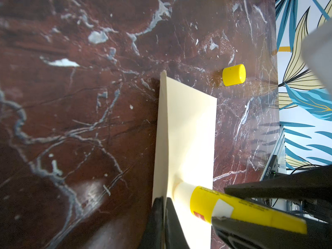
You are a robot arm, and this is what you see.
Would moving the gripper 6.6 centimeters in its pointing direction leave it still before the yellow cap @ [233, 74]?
Yep
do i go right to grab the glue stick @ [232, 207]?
Yep
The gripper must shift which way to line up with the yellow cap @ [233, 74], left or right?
Right
